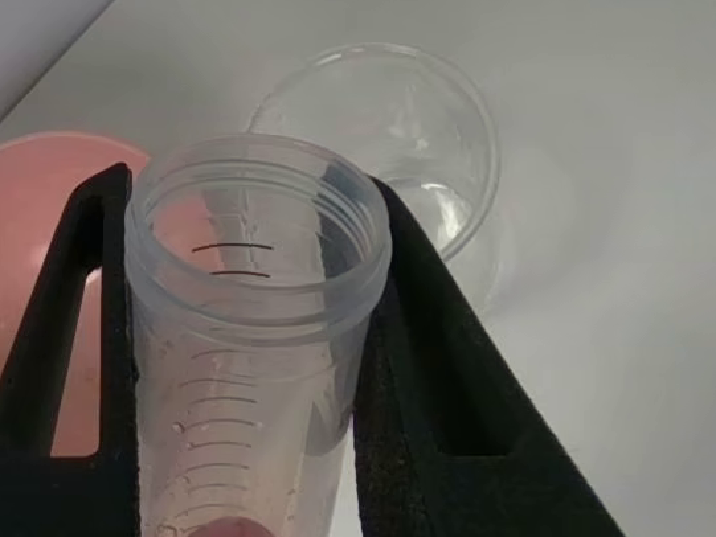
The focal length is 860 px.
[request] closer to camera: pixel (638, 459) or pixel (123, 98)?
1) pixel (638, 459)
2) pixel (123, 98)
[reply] 1
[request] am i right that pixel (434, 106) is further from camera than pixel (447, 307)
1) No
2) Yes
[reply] 2
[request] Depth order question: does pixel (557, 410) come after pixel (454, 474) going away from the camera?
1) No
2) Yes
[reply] 2
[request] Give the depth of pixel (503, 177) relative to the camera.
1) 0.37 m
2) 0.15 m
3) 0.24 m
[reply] 1
